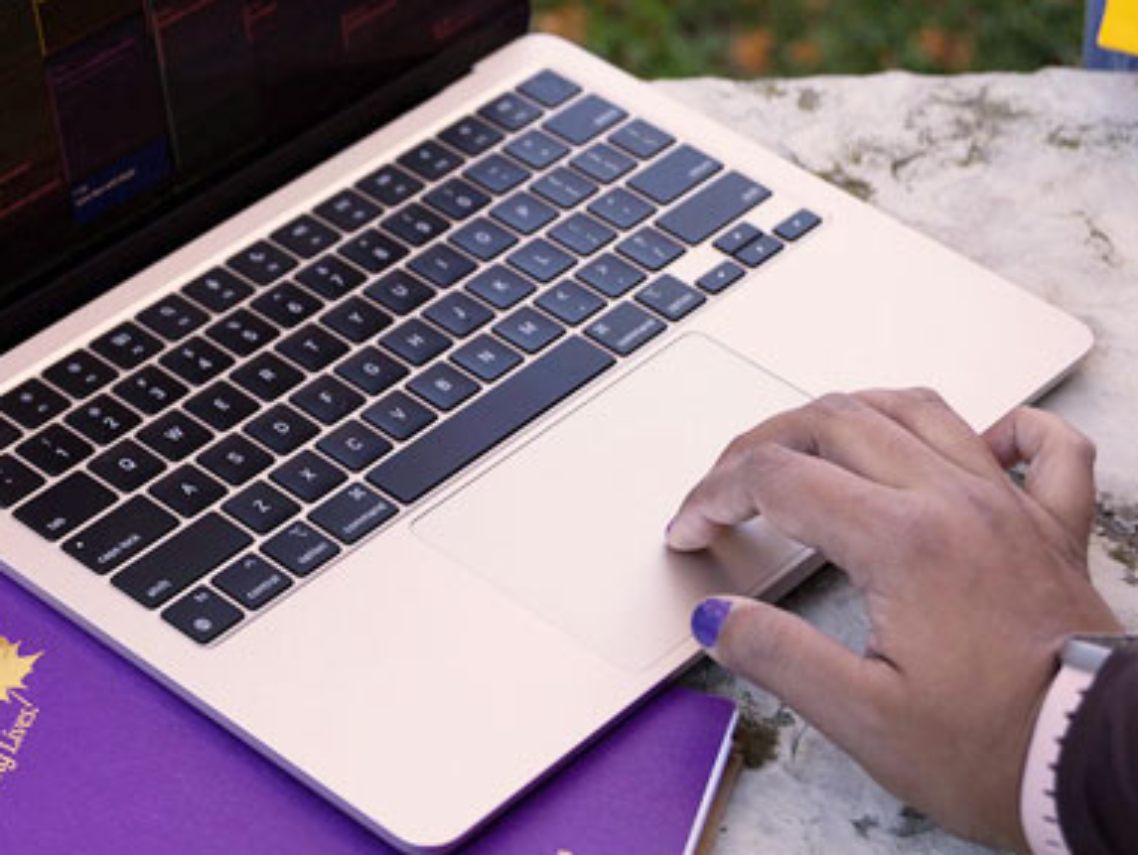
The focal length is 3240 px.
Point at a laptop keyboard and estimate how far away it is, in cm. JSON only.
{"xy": [367, 350], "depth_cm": 96.3}
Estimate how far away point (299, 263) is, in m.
0.989
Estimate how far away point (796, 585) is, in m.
0.918
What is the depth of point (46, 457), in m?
0.928
